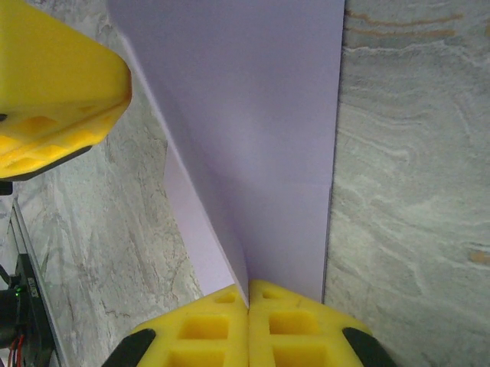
How much approach distance remains between the fingertips and the pale lilac paper plane at (239, 74), in inches? A rough figure will do.
Answer:
2
Does the hand have to go higher or lower in its camera image to point at the pale lilac paper plane at (239, 74)?
Answer:
up
